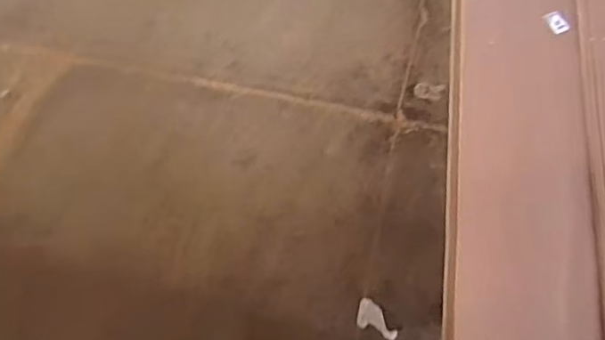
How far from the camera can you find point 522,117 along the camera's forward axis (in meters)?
1.318

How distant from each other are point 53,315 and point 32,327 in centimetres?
7.0

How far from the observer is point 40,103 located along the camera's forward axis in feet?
6.529

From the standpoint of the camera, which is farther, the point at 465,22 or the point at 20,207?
the point at 20,207

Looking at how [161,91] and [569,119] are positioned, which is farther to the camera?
[161,91]

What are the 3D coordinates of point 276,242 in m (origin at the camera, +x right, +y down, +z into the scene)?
(-0.079, 0.221, 1.720)

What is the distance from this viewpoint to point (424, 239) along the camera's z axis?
67.71 inches

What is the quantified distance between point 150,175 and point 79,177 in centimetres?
23.4

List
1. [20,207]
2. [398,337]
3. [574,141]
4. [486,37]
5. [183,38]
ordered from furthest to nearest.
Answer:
[183,38] → [20,207] → [398,337] → [486,37] → [574,141]

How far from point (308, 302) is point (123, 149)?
2.614 feet

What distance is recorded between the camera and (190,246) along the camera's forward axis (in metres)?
1.773

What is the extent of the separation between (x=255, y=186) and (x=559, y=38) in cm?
95.7

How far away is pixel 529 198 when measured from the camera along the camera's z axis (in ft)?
4.103

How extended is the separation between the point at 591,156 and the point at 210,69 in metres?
1.263

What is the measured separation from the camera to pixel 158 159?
6.117ft

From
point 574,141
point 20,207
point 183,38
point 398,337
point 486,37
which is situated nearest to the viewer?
point 574,141

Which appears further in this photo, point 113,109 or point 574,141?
point 113,109

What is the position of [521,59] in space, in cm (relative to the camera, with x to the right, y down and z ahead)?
(53.5, -27.1, 138.7)

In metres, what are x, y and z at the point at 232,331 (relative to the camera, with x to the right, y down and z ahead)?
(-0.209, 0.481, 1.684)

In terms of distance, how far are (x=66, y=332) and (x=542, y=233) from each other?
1.391m

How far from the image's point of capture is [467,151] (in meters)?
1.337

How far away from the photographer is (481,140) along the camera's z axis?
133.1 cm

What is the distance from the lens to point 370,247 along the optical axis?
171.0 centimetres
